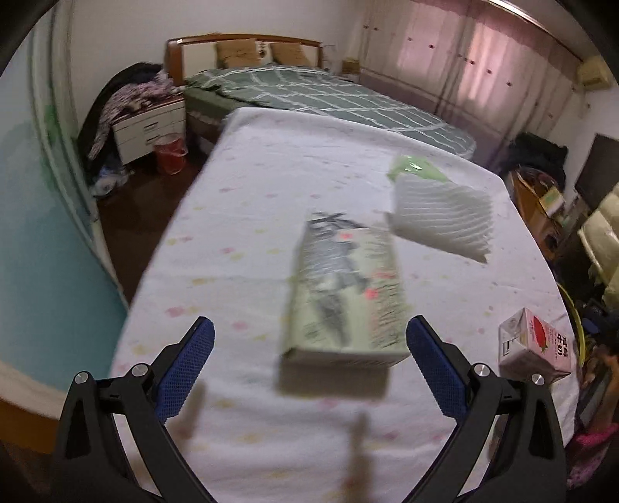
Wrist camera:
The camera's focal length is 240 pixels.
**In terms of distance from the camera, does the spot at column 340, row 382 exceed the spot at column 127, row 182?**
no

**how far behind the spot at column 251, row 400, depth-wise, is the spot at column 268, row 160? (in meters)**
approx. 0.174 metres

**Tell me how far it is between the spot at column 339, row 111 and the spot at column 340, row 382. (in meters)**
approx. 1.369 metres

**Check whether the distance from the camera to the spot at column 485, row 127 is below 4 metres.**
yes

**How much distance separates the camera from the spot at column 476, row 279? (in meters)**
approx. 0.222 metres

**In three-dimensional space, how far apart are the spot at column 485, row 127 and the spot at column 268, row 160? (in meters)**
approx. 3.044 metres

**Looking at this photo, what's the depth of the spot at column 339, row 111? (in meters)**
approx. 1.162 metres

